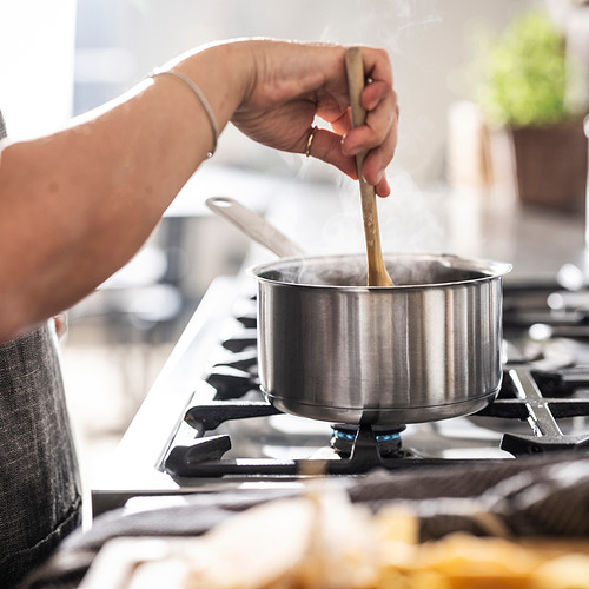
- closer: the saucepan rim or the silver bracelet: The silver bracelet.
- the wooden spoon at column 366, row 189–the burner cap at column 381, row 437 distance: 19 cm.
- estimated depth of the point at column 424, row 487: 76 cm.
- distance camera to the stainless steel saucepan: 92 cm.
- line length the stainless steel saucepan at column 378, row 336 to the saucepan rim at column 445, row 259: 17 cm.
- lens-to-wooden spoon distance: 103 cm.
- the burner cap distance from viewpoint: 100 cm.
